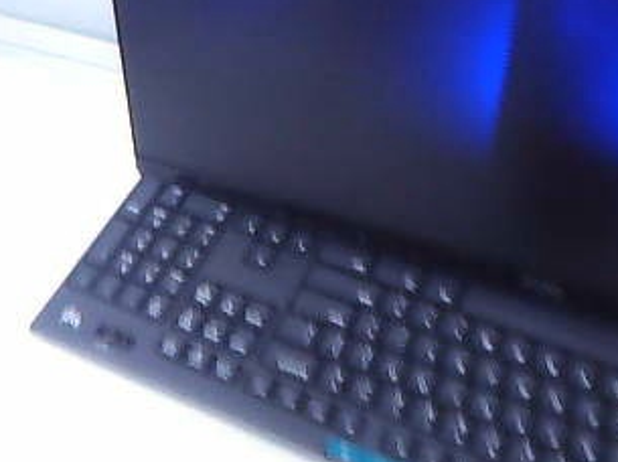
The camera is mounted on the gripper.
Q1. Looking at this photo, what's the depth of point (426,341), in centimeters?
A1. 55.0

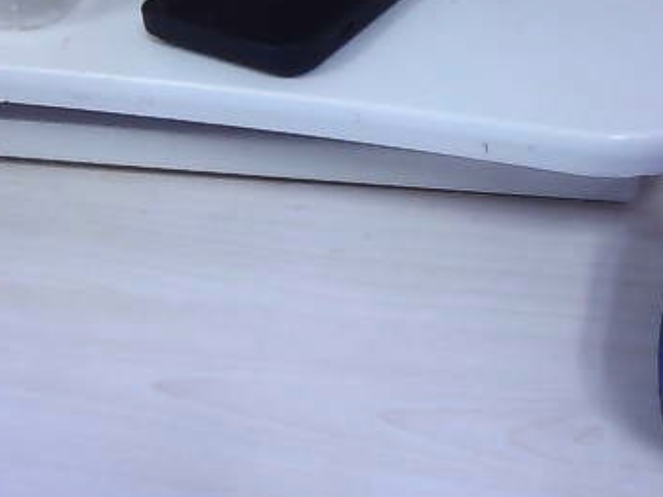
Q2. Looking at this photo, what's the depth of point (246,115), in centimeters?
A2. 31.9

